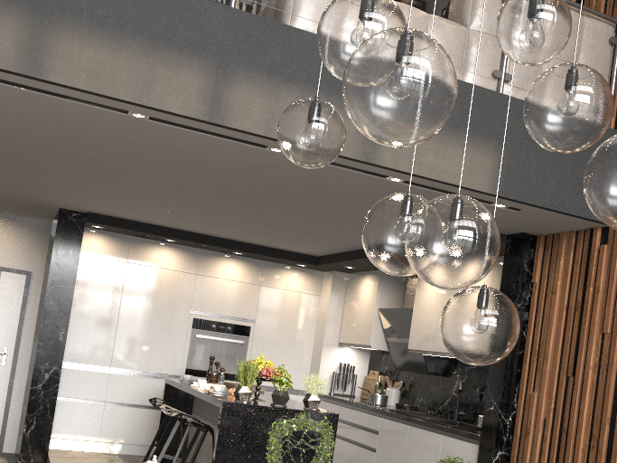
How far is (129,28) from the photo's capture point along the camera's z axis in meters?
3.99

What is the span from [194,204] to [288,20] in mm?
2516

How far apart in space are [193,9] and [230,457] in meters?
3.04

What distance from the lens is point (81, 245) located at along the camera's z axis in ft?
27.6

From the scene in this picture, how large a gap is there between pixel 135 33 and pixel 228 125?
0.60 meters

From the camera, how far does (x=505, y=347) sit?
2.22 meters

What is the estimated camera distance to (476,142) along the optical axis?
4.62m

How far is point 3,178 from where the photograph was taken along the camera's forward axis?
681 centimetres

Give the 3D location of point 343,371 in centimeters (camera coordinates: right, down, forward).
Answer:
(40, 159, 888)

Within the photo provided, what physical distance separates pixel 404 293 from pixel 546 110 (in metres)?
6.37

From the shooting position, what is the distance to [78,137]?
16.1 feet

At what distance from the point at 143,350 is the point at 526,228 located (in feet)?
15.3

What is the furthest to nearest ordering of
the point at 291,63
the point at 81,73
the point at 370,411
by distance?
the point at 370,411 → the point at 291,63 → the point at 81,73

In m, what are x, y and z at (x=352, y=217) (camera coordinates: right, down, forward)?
(0.34, -0.10, 6.09)

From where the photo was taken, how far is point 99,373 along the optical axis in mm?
8328

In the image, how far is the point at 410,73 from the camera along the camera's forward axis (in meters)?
1.54

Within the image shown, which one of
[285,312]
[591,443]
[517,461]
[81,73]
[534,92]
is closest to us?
[534,92]

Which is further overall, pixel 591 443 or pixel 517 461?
pixel 517 461

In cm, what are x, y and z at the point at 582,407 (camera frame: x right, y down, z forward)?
(173, 110, 480)

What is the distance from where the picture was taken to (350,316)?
8756 mm

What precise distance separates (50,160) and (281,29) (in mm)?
2274

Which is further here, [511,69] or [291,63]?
[511,69]

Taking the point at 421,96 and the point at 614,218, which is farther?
the point at 614,218
